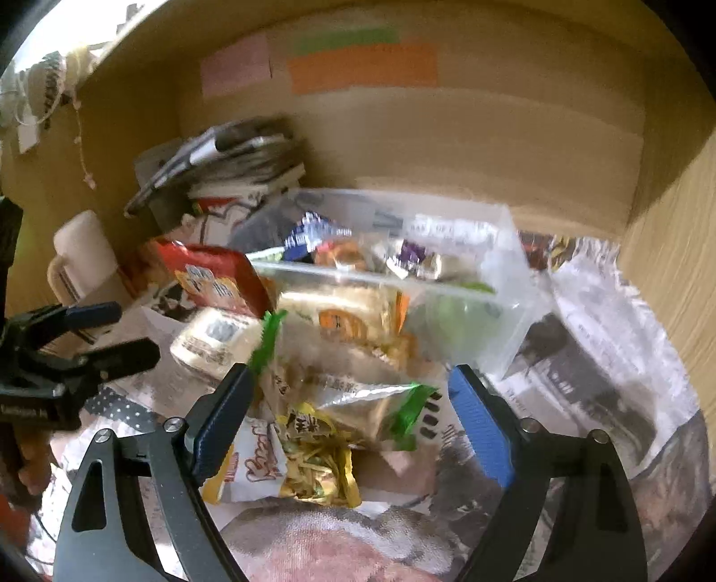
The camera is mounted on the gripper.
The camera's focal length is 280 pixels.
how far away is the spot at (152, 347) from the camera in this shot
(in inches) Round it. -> Around 5 in.
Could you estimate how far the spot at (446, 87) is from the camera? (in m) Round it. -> The camera is 0.25 m from the spot at (446, 87).
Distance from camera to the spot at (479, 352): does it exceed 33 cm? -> nope
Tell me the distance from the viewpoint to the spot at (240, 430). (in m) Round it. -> 0.14 m or so.
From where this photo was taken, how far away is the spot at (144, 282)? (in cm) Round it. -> Maybe 34 cm.
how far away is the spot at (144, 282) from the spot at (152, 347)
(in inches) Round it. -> The distance is about 12 in.
